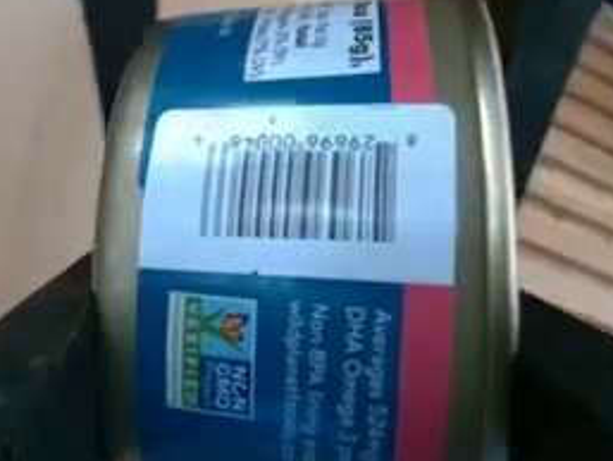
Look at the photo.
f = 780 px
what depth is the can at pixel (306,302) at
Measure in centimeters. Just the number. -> 7.8
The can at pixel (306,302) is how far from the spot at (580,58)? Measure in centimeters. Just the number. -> 40.4
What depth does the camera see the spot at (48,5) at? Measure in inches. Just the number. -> 10.2
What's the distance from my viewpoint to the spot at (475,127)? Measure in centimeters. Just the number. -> 7.9
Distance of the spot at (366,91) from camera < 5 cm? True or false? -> False
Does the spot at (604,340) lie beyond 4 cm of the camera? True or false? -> True
